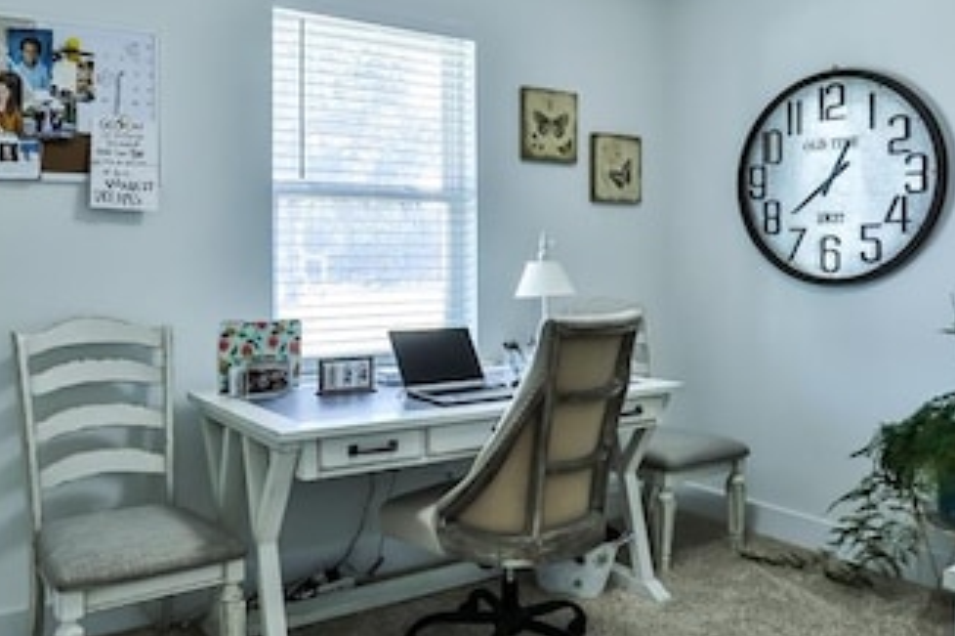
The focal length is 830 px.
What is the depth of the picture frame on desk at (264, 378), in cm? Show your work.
Endpoints: (230, 378), (292, 375)
Physical size ≈ 19.9 cm
Size in the image = √((292 − 230)² + (378 − 375)²) = 62 px
Depth = focal length × physical size ÷ size in the image = 830 × 19.9 ÷ 62 = 266.4 cm
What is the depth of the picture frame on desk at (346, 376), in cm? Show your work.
Endpoints: (316, 377), (375, 373)
Physical size ≈ 19.4 cm
Size in the image = √((375 − 316)² + (377 − 373)²) = 59 px
Depth = focal length × physical size ÷ size in the image = 830 × 19.4 ÷ 59 = 272.9 cm
